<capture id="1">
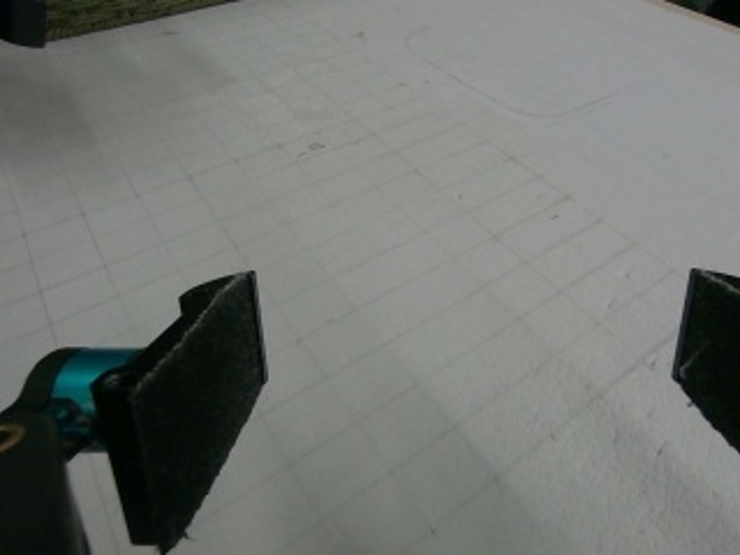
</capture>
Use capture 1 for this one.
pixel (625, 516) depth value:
13.6 centimeters.
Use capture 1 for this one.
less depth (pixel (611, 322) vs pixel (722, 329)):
Pixel (722, 329).
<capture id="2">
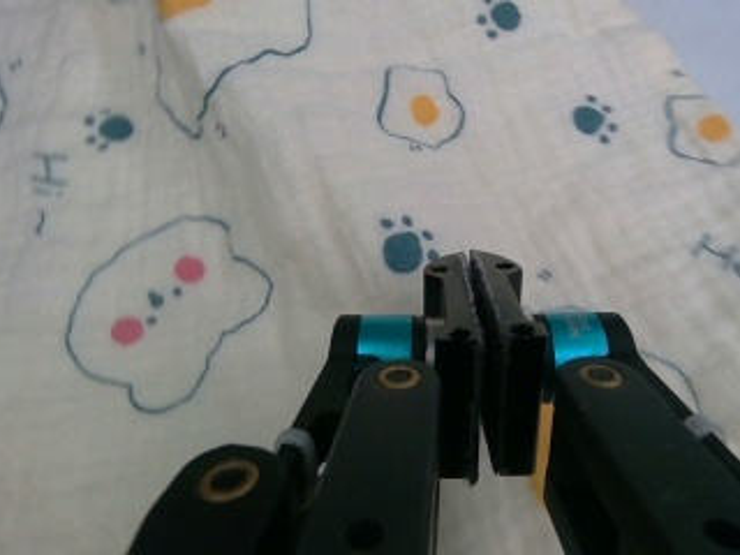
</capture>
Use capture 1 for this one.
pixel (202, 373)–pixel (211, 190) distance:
18.3 centimeters.
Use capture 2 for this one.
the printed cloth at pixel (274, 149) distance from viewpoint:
16.5 centimeters.
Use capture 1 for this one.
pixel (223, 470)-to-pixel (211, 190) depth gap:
9.3 centimeters.
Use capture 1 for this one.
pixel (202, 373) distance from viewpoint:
7.9 centimeters.
